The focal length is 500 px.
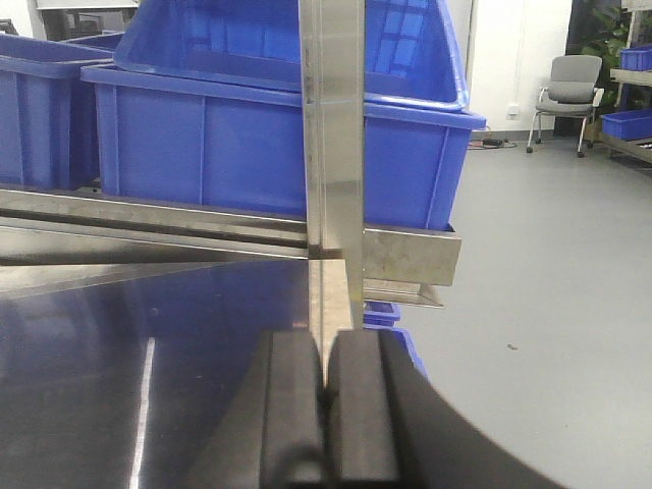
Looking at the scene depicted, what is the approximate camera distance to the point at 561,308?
1.738 meters

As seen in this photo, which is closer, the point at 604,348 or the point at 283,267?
the point at 283,267

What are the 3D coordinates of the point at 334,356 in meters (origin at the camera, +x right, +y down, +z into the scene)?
(0.002, 0.026, 0.102)

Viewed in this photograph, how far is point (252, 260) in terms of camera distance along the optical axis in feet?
1.895

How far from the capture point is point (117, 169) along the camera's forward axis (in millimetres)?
615

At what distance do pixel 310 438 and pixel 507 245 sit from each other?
7.604 feet

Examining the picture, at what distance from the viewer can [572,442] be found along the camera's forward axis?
1.186 meters

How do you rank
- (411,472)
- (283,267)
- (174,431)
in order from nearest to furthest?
(411,472) → (174,431) → (283,267)

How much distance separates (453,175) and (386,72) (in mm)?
354

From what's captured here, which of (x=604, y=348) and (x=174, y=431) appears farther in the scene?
(x=604, y=348)

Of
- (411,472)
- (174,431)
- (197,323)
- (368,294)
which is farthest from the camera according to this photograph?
(368,294)

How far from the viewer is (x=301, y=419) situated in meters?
0.086

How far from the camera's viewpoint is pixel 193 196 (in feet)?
2.059

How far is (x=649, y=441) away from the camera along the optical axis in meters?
1.180

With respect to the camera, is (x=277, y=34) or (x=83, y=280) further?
(x=277, y=34)

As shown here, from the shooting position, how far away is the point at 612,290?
1.835 meters

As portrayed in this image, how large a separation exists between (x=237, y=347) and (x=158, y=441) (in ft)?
0.343

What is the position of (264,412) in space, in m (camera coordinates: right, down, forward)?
(-0.011, 0.032, 0.087)

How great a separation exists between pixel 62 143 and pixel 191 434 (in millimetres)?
441

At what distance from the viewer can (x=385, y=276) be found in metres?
0.638

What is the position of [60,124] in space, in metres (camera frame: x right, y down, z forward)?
(-0.314, -0.121, 0.603)

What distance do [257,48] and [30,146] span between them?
424 mm

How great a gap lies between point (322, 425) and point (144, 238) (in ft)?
1.760
